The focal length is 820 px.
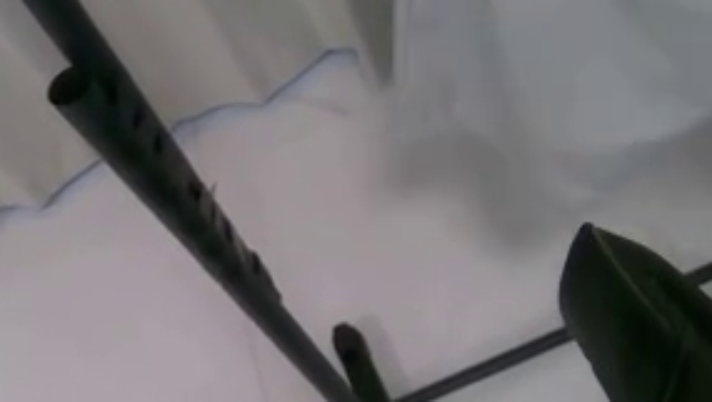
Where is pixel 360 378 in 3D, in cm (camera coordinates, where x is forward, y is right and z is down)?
(102.2, 0.5, 22.2)

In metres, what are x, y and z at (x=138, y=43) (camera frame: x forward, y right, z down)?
(1.230, -0.332, -0.242)

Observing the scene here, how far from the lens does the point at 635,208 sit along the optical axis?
1.104 metres

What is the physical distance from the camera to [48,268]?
1.285m

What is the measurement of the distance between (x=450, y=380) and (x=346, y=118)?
0.467 m

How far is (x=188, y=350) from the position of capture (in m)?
1.140

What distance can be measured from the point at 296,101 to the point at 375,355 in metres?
0.474

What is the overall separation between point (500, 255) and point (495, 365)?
0.511ft

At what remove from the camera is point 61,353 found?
118.9 cm

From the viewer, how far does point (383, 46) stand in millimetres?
1281

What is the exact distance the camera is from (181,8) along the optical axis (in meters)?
1.193

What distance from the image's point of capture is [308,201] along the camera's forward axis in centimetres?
123.4

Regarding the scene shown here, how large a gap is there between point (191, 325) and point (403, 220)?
13.29 inches

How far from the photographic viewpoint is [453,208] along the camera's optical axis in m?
1.168

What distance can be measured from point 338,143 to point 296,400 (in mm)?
415

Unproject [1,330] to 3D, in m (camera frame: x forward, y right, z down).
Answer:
(1.241, -0.577, 0.210)

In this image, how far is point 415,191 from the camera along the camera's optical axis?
3.932 ft
